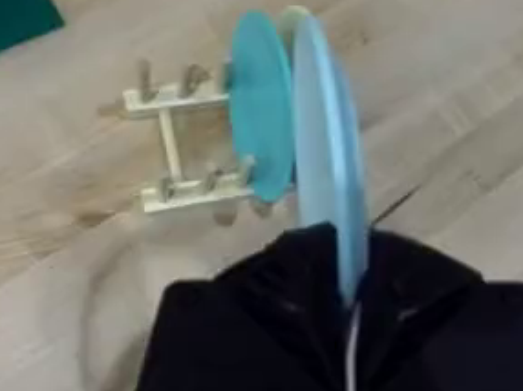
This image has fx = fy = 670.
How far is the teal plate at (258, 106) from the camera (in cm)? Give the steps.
Actual size ≈ 11.4 cm
Edge pixels: (255, 11), (264, 201)
Size in the image = √((264 - 255)² + (201 - 11)²) = 190 px
Depth = focal length × actual size / size in the image = 670 × 11.4 / 190 = 40.2 cm
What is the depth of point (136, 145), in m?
0.45
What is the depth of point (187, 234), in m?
0.44
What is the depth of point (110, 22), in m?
0.46
